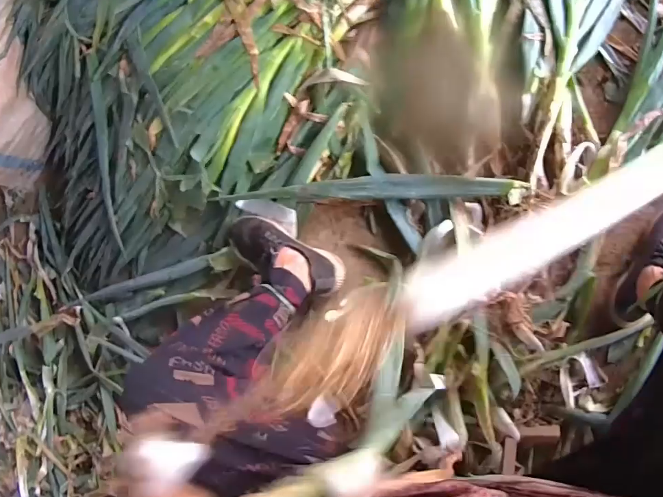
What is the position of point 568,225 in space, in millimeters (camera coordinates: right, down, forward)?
(145, -12, 229)

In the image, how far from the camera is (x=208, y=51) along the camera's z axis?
0.743m

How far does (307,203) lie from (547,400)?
23.10 inches

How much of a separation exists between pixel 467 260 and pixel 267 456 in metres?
0.298

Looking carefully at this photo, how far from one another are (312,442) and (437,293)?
0.959 ft

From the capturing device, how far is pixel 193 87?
75.6 cm

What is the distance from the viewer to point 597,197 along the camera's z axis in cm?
22.7

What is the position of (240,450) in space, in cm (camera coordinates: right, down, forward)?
(-9.8, 21.2, 39.9)

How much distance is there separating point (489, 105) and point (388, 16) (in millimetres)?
266

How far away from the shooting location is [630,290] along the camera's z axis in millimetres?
559

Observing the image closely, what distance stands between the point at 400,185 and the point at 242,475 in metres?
0.547

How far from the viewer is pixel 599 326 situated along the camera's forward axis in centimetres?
61.7

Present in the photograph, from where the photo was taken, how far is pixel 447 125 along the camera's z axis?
2.381ft

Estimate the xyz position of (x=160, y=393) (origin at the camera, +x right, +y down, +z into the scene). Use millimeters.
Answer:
(-187, 159, 413)

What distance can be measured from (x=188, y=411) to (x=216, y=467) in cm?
6.6

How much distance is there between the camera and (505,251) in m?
0.237

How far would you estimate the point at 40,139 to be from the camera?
3.463 feet

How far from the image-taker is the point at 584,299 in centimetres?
63.0
